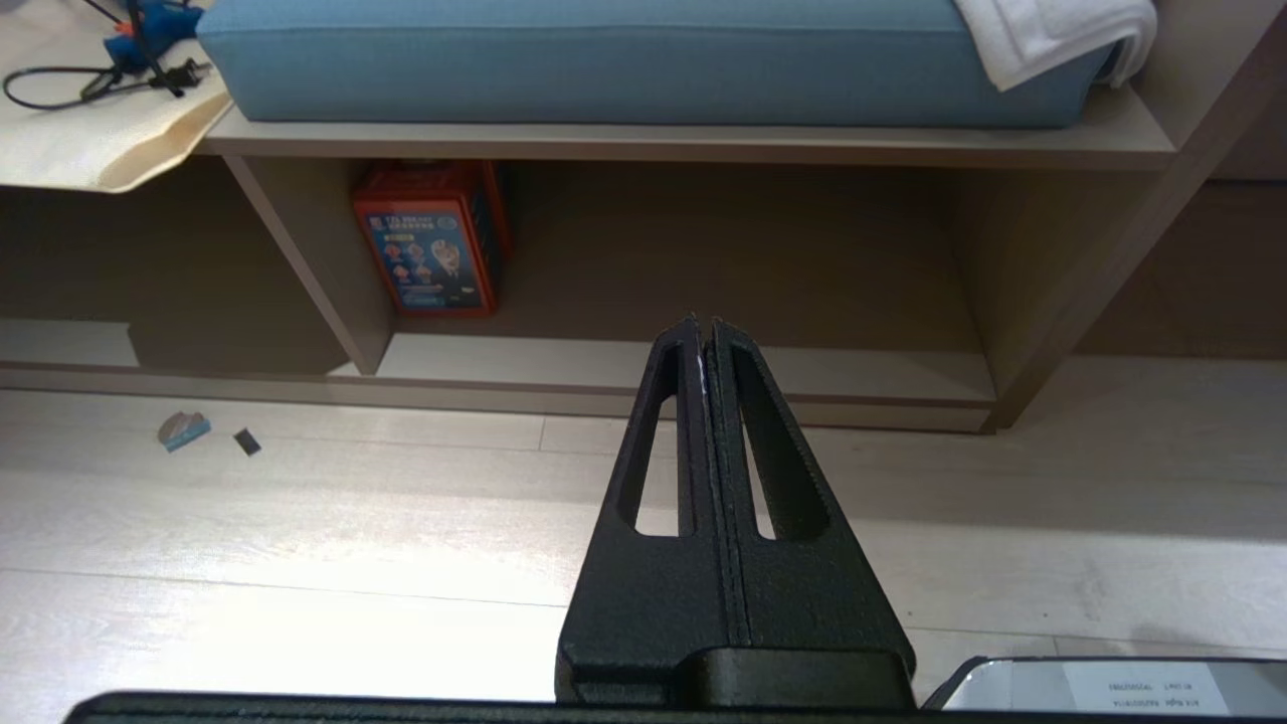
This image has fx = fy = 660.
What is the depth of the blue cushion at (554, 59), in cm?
51.2
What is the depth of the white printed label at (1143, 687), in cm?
43.7
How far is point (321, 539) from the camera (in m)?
0.783
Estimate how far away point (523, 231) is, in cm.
97.5
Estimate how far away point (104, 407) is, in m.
0.905
